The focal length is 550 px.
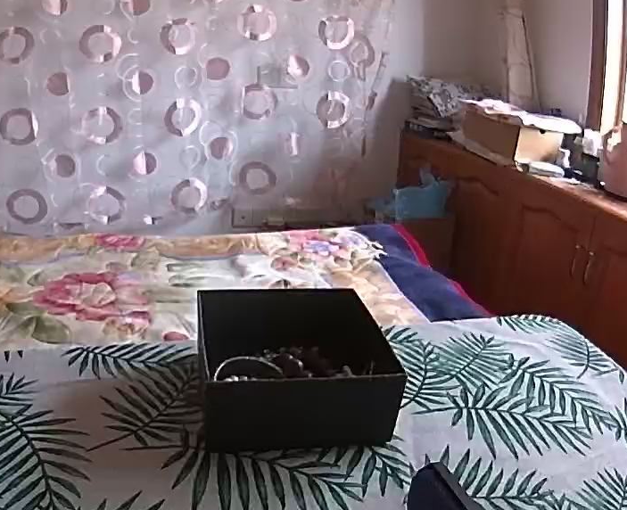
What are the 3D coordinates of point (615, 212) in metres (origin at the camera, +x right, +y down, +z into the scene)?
(0.874, -0.141, 1.397)

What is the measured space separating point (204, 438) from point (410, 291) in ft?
3.423

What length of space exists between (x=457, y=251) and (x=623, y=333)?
2.692 ft

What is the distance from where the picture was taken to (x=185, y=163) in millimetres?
2130

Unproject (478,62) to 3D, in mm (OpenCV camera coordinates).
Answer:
(782, -874, 2330)

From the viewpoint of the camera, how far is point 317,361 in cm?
40.3

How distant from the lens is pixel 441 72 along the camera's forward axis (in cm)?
239.2

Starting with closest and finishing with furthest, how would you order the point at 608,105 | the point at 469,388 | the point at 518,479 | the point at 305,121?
the point at 518,479
the point at 469,388
the point at 608,105
the point at 305,121

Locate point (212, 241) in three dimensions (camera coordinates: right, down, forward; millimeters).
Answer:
(-275, -39, 1492)

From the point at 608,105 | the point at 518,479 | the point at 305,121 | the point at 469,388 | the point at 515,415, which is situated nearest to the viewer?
the point at 518,479

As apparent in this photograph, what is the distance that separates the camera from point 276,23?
205.3 centimetres

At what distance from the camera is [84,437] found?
12.70 inches

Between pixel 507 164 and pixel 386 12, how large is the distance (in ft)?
2.868

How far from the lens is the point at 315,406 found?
32.8 centimetres

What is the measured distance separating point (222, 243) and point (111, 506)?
1.231 m

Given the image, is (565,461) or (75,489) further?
(565,461)

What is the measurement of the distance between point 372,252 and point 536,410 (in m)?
1.138

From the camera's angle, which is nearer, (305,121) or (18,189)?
(18,189)

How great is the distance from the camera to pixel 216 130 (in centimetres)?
213.0

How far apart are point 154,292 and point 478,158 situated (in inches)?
51.27

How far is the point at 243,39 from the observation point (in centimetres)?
203.4

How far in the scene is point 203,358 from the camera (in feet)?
1.085

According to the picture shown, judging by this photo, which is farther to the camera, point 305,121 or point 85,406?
point 305,121
